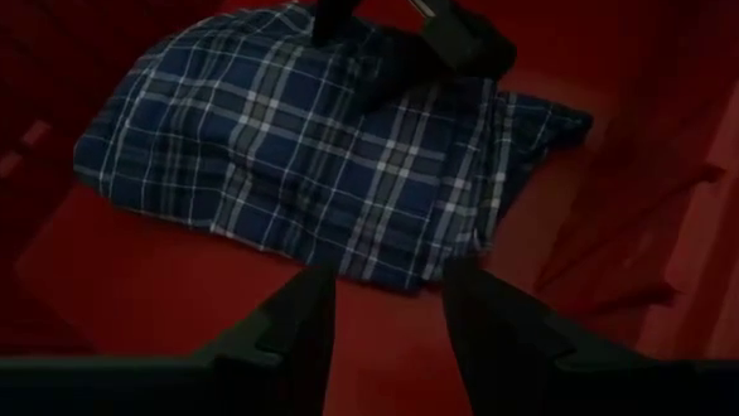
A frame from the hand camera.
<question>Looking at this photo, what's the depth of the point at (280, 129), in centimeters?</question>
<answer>20.3 centimeters</answer>
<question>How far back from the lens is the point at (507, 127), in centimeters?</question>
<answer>20.8 centimeters</answer>
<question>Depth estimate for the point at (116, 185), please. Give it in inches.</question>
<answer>8.6 inches</answer>
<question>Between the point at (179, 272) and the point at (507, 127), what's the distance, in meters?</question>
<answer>0.207 meters</answer>
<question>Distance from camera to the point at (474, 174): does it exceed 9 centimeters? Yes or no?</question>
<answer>yes</answer>
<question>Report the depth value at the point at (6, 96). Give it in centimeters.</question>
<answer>22.2 centimeters</answer>
